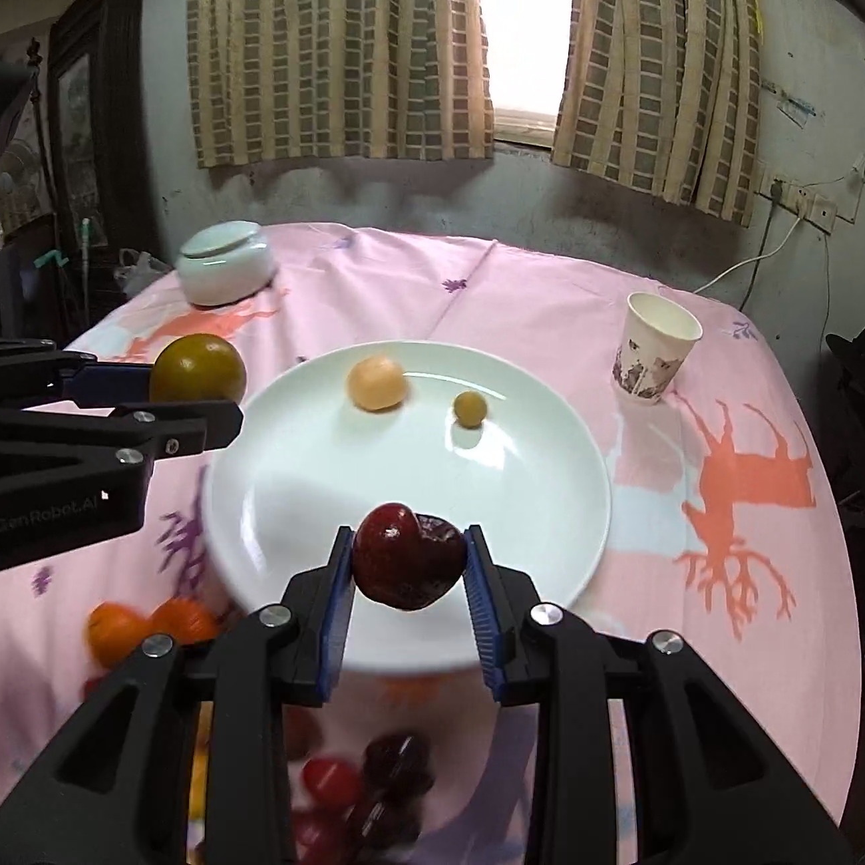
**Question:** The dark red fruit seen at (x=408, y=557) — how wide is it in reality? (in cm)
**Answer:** about 3.0 centimetres

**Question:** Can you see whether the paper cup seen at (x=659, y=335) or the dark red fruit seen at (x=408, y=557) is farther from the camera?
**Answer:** the paper cup

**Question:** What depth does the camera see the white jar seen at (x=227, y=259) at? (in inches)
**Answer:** about 16.9 inches

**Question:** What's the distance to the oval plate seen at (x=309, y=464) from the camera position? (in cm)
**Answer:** about 28.1 centimetres

